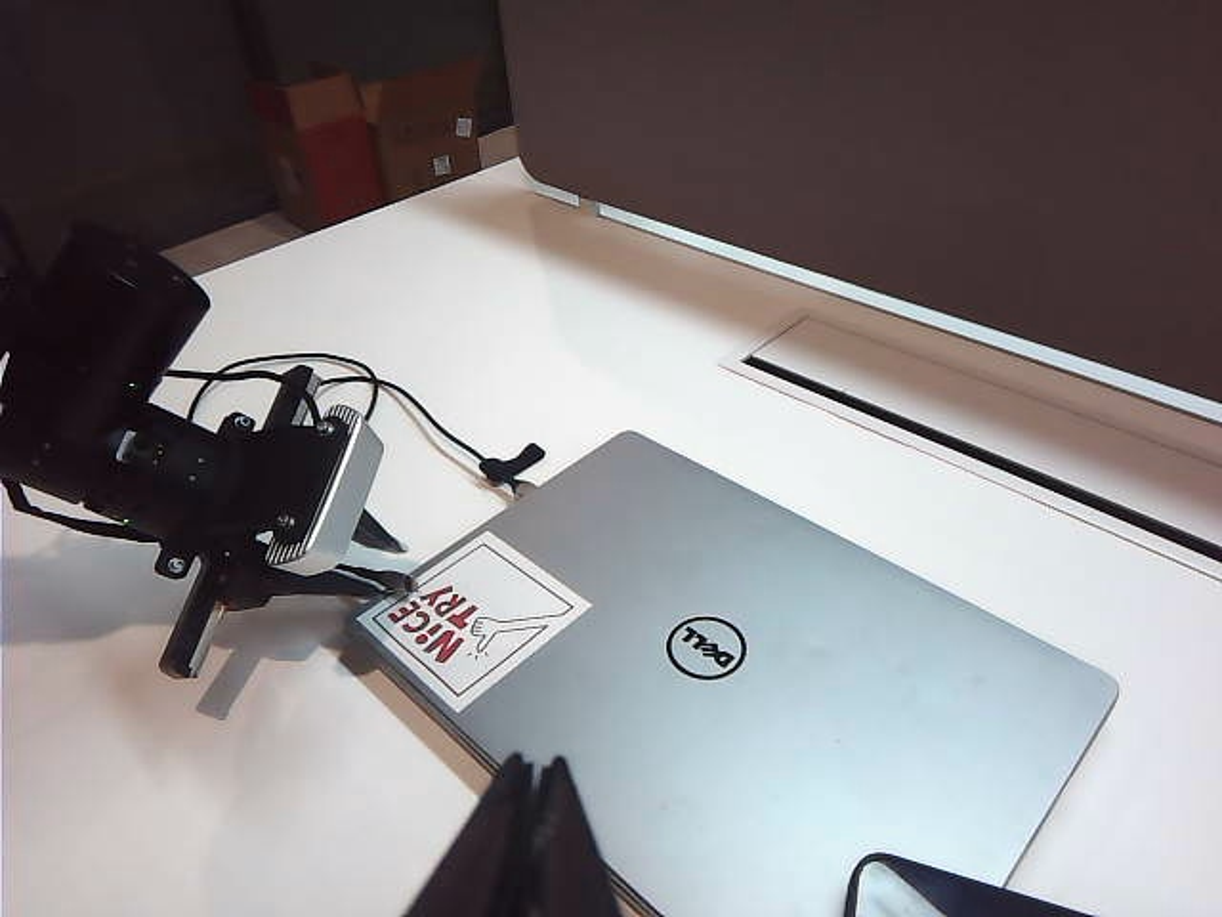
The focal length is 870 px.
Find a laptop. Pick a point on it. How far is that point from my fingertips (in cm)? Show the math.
Where the fingertips would meet: at (540, 793), depth ≈ 9.6 cm
Laptop: at (774, 707), depth ≈ 41.1 cm
Ahead = object depth - fingertip depth = 41.1 - 9.6 = 31.5 cm
Right of the fingertips ≈ 8.1 cm
Down from the fingertips ≈ 8.2 cm
Distance = √(ahead² + right² + down²) = √(31.5² + 8.1² + 8.2²) = 33.5 cm
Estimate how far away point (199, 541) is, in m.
0.412
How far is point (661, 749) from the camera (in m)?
0.397
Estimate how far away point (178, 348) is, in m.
0.390
